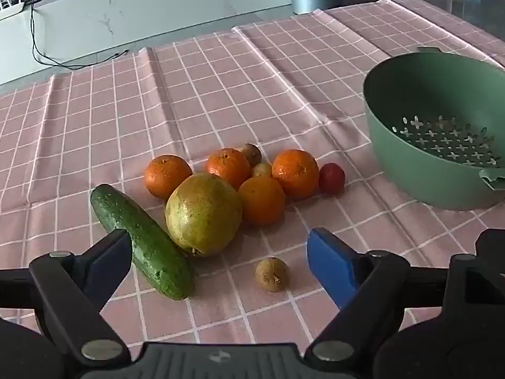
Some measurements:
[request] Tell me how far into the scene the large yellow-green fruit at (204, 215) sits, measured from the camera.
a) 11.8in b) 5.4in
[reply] a
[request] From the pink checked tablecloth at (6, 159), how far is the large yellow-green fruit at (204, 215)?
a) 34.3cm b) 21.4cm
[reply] a
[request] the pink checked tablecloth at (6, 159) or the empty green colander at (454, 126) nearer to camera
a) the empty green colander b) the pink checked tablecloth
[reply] a
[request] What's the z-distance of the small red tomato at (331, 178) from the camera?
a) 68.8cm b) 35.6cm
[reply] b
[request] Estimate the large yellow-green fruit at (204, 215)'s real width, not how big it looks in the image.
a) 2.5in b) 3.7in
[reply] a
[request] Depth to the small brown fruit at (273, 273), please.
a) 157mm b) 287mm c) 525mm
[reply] b
